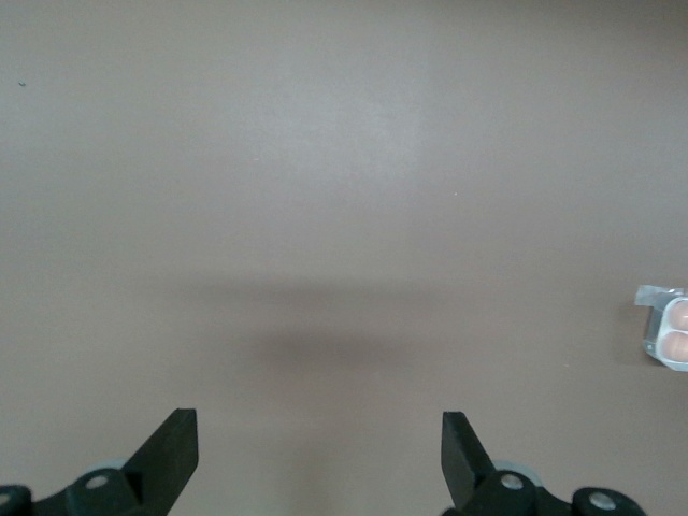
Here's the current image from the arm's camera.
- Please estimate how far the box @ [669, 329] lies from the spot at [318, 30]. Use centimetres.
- 63.0 cm.
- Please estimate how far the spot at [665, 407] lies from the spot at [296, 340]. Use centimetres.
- 57.8 cm.
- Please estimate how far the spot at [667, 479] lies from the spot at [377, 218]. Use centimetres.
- 62.3 cm.
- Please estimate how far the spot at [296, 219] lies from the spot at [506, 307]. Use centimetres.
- 32.8 cm.
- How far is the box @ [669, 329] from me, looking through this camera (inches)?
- 22.9 in.
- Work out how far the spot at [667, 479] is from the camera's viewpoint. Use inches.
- 25.9 in.
